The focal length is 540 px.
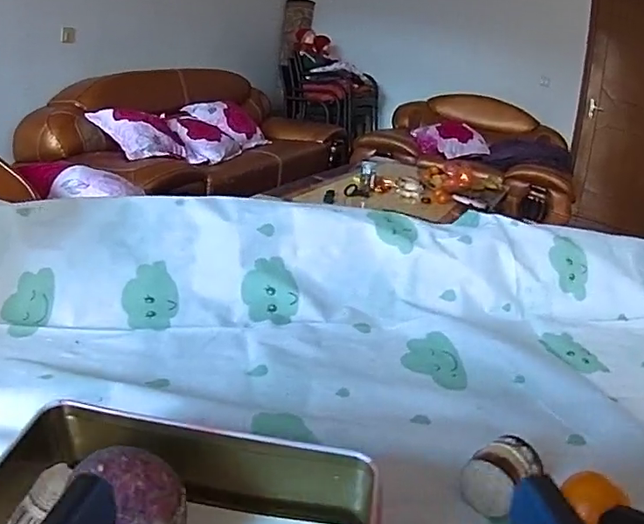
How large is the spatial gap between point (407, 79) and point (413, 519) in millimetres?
4520

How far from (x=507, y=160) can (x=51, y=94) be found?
2873 millimetres

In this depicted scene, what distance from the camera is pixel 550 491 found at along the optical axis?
0.307ft

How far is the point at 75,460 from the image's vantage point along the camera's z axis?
0.221 metres

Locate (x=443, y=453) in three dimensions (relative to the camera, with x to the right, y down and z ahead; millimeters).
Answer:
(66, 102, 270)

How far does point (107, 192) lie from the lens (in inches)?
53.49

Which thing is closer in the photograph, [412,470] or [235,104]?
[412,470]

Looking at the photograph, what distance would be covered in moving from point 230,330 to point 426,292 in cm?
16.6

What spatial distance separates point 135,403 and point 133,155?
222.6cm

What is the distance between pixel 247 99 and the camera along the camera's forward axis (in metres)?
3.695

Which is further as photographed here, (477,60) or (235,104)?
(477,60)

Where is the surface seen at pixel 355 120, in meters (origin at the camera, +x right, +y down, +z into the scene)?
(0.267, -1.145, 4.205)

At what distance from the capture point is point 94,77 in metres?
2.765

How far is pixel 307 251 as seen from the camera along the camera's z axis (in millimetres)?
433

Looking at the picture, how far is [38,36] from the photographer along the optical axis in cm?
233.2

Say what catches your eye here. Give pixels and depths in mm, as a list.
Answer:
- purple fruit [138, 515]: 167 mm
- tin [231, 445]: 205 mm

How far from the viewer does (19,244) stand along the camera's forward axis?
378 millimetres

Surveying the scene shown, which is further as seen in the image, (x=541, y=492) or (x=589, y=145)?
(x=589, y=145)
